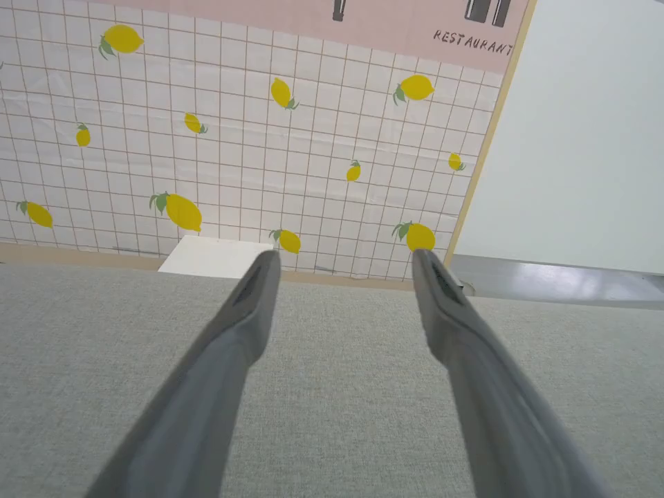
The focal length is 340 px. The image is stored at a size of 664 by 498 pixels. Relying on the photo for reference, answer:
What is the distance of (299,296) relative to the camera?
346 mm

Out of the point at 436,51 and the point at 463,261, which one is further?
the point at 463,261

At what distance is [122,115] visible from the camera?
702 mm

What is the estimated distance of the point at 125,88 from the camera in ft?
2.220

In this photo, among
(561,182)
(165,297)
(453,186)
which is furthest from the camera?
(561,182)

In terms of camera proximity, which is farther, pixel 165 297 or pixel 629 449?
pixel 165 297

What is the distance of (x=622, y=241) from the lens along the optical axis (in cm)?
115.9

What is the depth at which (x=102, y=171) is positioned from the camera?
29.82 inches

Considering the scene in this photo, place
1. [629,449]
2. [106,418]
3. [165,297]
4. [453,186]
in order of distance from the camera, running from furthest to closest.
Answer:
[453,186] → [165,297] → [629,449] → [106,418]

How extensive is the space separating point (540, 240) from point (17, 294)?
129.3cm

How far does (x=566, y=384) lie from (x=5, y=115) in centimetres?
105.5

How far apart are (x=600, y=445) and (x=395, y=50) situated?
2.337ft

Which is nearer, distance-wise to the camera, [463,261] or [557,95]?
[557,95]

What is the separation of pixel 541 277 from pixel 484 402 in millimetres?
1347

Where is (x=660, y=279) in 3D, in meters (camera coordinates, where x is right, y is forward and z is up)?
(1.319, 1.326, -0.123)

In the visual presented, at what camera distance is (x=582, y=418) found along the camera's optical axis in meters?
0.244

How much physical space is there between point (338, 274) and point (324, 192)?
238 mm

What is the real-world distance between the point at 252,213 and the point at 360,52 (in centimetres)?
43.4

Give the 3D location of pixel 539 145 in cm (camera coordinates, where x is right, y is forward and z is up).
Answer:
(60.6, 97.8, 30.5)

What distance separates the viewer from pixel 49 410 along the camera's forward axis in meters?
0.201

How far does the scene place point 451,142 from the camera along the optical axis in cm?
77.9

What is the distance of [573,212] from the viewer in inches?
43.00

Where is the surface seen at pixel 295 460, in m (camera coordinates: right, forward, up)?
(-0.021, 0.194, -0.119)
